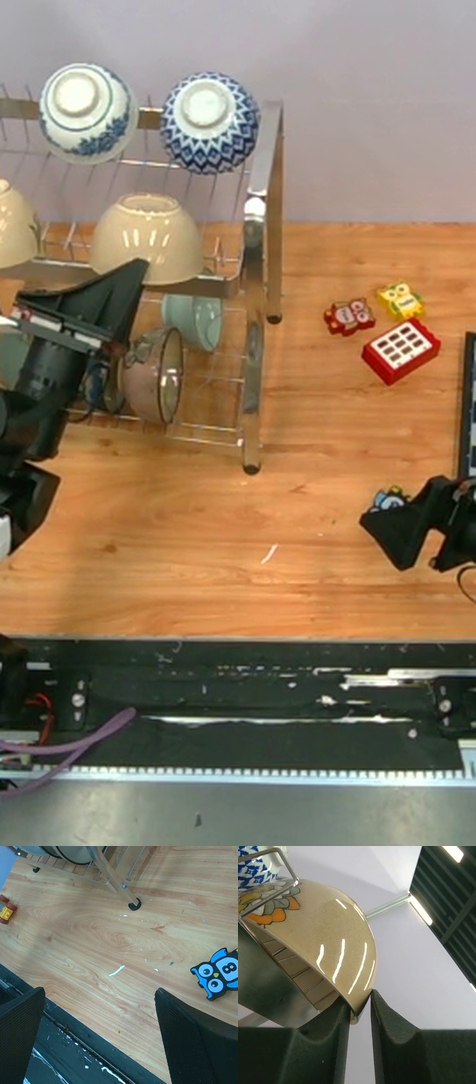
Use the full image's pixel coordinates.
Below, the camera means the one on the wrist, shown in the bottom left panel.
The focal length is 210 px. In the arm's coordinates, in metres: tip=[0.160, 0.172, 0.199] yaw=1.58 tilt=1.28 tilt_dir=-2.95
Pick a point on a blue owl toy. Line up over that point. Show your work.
Blue owl toy: pixel (223, 972)
Spot straight below the gripper: (174, 1019)
Error right in the picture ≈ 0.072 m
Error up in the picture ≈ 0.051 m
Picture right, in the arm's axes = (cos(yaw), sin(yaw)) = (cos(1.58), sin(1.58)) = (-0.009, 1.000)
Picture up, in the arm's axes = (-sin(yaw), cos(yaw)) = (-1.000, -0.009)
Move = error right × picture right + error up × picture up = 0.072 × (-0.009, 1.000) + 0.051 × (-1.000, -0.009) = (-0.052, 0.072) m
Goal = tip + move = (0.160, 0.172) + (-0.052, 0.072) = (0.108, 0.244) m
Distance to move = √((-0.052)² + 0.072²) = 0.089 m
Lined up before the move (within 0.02 m)? 0.089 ≥ 0.02, so no
